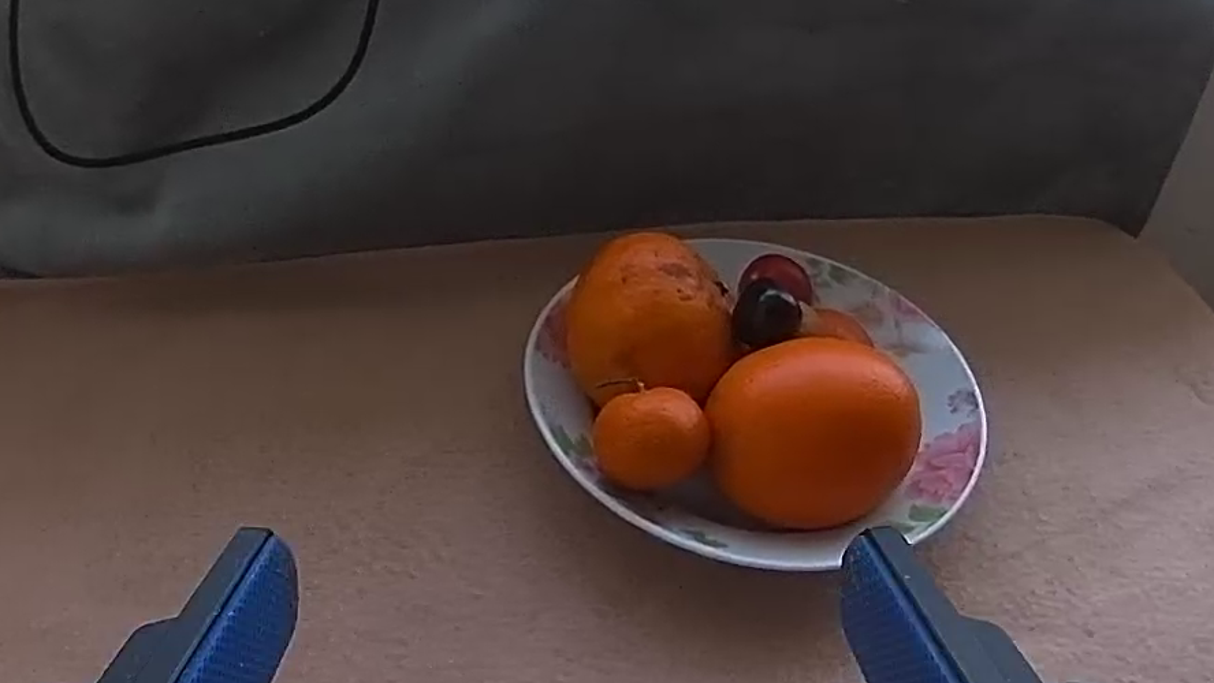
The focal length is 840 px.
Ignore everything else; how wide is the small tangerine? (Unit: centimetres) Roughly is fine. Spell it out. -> Four centimetres
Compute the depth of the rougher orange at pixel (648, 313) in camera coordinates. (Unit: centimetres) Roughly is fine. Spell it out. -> Twenty-eight centimetres
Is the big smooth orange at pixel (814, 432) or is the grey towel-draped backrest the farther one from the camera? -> The grey towel-draped backrest
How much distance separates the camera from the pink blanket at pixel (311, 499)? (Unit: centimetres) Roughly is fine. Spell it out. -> Twenty-nine centimetres
